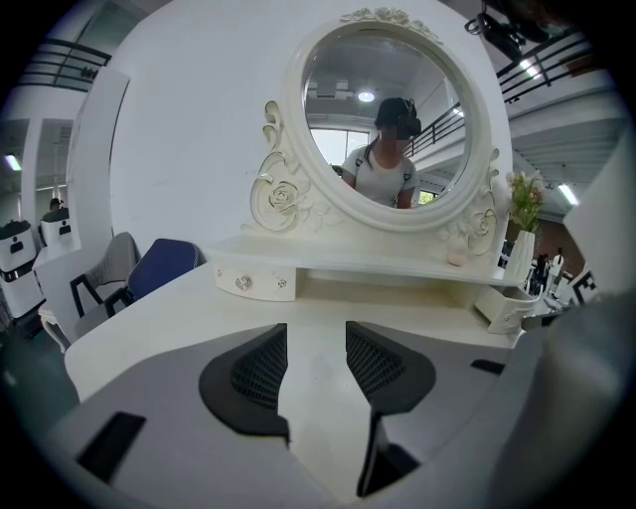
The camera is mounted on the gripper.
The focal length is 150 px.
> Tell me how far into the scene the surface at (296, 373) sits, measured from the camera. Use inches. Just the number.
5.8
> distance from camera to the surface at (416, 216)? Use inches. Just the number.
11.4
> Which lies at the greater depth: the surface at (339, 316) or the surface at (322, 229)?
surface at (322, 229)
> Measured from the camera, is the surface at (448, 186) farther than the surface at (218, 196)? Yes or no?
no
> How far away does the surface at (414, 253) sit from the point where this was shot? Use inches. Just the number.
12.5
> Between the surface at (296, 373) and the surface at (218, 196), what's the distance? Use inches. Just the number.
17.9
